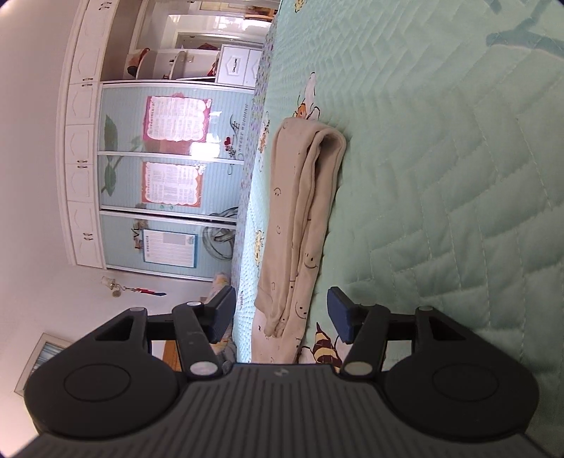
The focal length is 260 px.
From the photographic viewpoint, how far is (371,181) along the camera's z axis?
5.64 inches

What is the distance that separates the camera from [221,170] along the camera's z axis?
2443 mm

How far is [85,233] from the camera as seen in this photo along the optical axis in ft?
7.894

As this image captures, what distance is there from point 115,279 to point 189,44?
3907 millimetres

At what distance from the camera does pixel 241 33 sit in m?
3.629

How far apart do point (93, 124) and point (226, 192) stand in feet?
5.206

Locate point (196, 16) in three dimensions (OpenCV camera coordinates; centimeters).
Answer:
(-152.1, -379.3, 337.0)

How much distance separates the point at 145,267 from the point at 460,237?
123.21 inches

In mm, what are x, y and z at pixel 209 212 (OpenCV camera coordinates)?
(-735, -163, 2617)

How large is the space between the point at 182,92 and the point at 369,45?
2411 millimetres

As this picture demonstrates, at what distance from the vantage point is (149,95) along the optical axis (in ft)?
6.534

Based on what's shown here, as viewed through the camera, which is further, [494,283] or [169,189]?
[169,189]

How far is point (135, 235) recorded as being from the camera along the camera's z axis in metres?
2.549

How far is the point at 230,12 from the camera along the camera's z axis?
343.1 centimetres

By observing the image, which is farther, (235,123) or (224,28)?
(224,28)

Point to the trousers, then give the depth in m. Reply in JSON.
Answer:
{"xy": [299, 218], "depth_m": 0.219}

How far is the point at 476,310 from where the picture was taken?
68 mm

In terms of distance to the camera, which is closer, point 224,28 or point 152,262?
point 152,262
